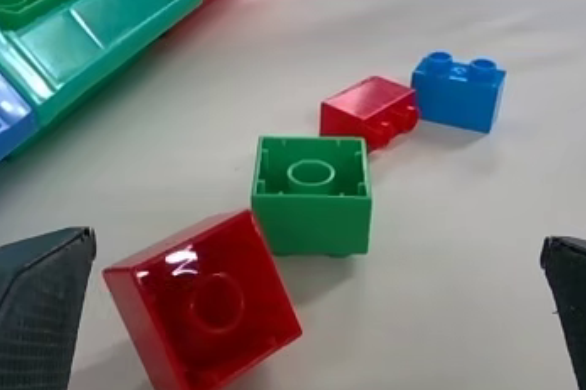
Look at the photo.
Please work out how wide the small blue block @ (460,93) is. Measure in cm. About 3.2cm.
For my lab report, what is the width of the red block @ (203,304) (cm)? I'd say 3.6cm.
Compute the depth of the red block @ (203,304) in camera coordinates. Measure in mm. The camera is 148mm from the red block @ (203,304).
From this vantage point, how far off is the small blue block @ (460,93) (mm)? The small blue block @ (460,93) sits about 248mm away.
